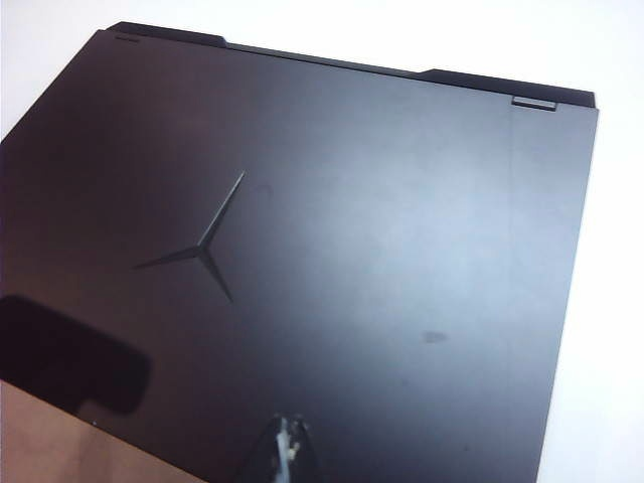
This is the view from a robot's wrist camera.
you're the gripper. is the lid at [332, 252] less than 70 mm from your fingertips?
No
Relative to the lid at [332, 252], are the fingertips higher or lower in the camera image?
Lower
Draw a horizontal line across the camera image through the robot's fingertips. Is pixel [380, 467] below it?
Yes
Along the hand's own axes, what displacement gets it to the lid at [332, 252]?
Right: 9 mm / down: 46 mm / forward: 135 mm
